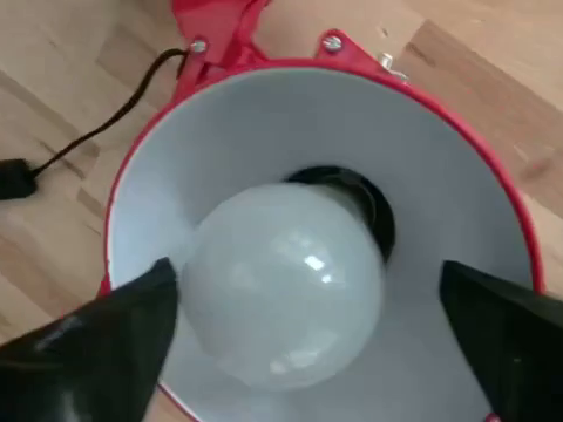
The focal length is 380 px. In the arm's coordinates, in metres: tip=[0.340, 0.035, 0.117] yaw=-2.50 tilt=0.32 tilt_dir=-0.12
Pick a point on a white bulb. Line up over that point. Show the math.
White bulb: at (284, 273)
Going straight down, the gripper lands at: (311, 277)
Error right in the image ~ -0.006 m
Error up in the image ~ 0.003 m
Image right, in the arm's axes = (cos(yaw), sin(yaw)) = (cos(-2.50), sin(-2.50)) = (-0.801, -0.598)
Image up, in the arm's axes = (-sin(yaw), cos(yaw)) = (0.598, -0.801)
Move = error right * image right + error up * image up = -0.006 * (-0.801, -0.598) + 0.003 * (0.598, -0.801) = (0.007, 0.001) m
Goal = tip + move = (0.340, 0.035) + (0.007, 0.001) = (0.347, 0.036) m
Length of the move = sqrt(0.007**2 + 0.001**2) = 0.007 m
Lined up before moving (within 0.02 m)? 0.007 < 0.02, so yes
